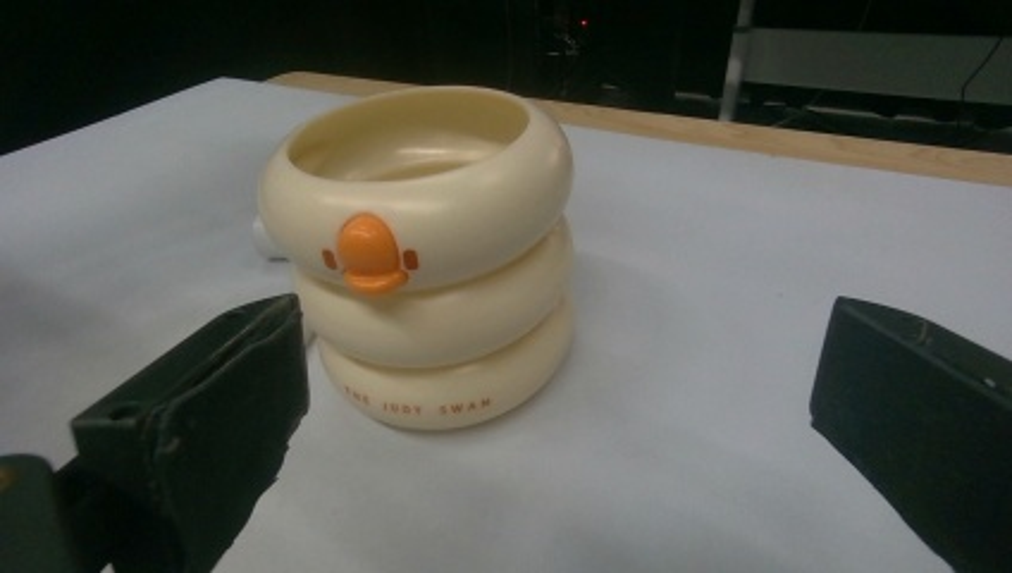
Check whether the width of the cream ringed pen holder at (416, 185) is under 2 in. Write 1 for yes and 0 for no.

0

